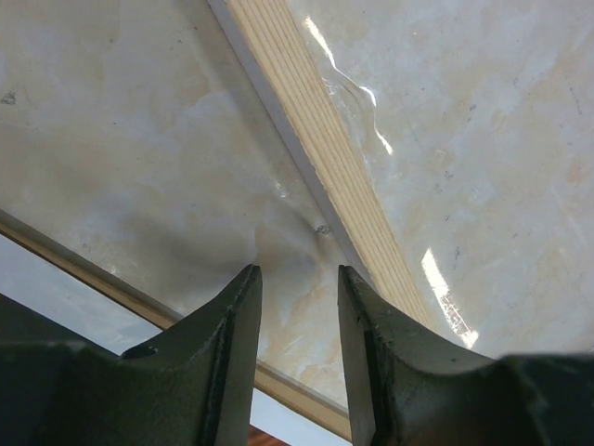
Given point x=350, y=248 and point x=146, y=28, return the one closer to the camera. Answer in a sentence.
When point x=350, y=248 and point x=146, y=28 are compared by distance to the camera, the closer is point x=146, y=28.
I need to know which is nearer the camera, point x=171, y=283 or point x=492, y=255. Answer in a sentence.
For point x=171, y=283 versus point x=492, y=255, closer to the camera is point x=171, y=283.
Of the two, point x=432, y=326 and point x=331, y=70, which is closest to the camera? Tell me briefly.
Depth-wise, of point x=432, y=326 and point x=331, y=70, the nearer is point x=331, y=70.
